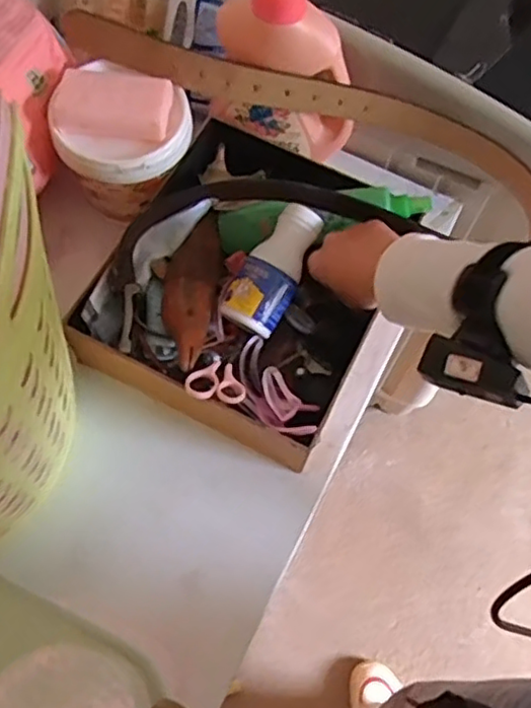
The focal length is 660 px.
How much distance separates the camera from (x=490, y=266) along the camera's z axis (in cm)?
43.4

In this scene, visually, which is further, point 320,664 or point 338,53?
point 320,664

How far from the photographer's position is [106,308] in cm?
58.9

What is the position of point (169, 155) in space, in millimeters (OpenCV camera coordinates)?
(-90, -186, 614)

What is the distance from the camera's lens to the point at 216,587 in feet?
1.903

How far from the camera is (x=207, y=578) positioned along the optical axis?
0.583 m

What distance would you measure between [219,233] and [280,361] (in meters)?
0.149

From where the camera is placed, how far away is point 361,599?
1279 millimetres

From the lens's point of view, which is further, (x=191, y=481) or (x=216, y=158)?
(x=216, y=158)

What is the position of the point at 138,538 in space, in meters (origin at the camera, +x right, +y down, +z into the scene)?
(-0.114, 0.165, 0.595)

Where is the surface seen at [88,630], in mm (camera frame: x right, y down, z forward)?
(-100, 157, 379)

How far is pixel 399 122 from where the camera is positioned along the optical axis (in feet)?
2.048

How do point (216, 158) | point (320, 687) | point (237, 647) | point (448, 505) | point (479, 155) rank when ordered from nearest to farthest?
point (237, 647), point (479, 155), point (216, 158), point (320, 687), point (448, 505)

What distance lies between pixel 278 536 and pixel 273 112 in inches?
16.16

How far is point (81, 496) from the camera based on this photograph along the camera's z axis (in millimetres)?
601

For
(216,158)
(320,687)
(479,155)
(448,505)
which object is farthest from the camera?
(448,505)

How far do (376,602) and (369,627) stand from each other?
4.8 cm

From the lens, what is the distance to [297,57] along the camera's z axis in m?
0.612

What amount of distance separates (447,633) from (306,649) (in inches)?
10.57

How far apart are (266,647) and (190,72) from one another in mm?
1065

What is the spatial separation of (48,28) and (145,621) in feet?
1.791

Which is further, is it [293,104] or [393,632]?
[393,632]

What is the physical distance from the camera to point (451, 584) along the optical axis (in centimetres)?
130.6
